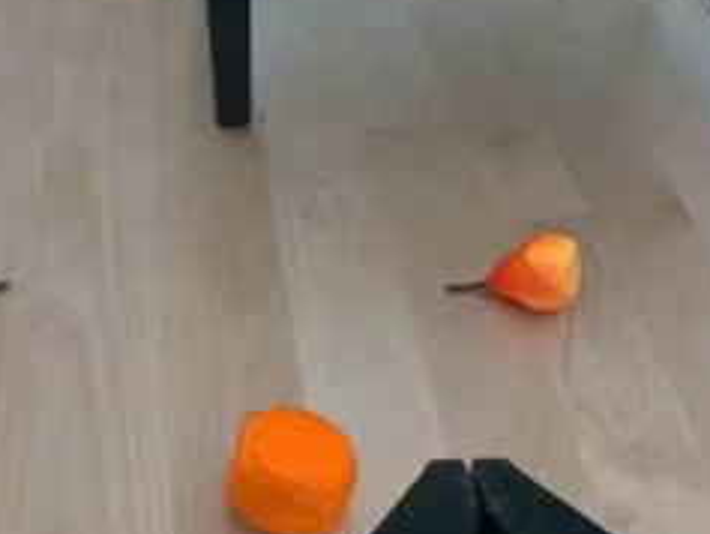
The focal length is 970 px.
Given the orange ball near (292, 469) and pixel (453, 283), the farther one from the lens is pixel (453, 283).
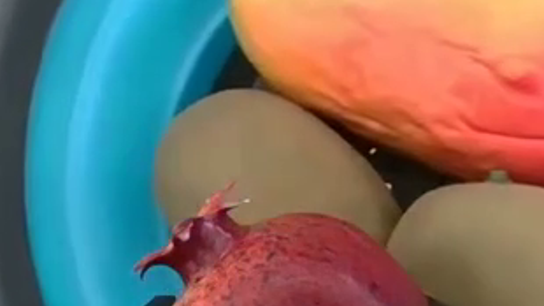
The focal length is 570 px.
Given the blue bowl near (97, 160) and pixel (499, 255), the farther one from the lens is the blue bowl near (97, 160).
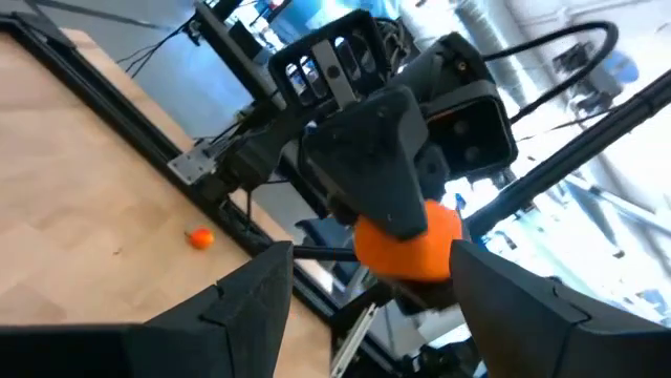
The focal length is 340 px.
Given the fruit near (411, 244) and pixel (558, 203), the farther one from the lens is pixel (558, 203).
